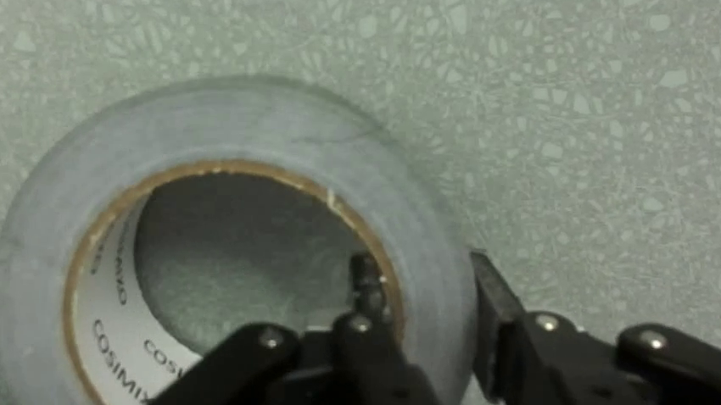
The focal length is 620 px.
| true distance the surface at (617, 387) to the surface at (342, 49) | 119 millimeters |
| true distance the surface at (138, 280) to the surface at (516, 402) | 123 millimeters |
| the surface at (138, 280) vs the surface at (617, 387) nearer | The surface at (617, 387) |
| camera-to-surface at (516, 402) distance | 137 millimeters |
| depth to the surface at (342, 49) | 183 millimeters |
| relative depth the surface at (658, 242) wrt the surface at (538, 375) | 83 millimeters |
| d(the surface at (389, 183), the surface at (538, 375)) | 52 millimeters |
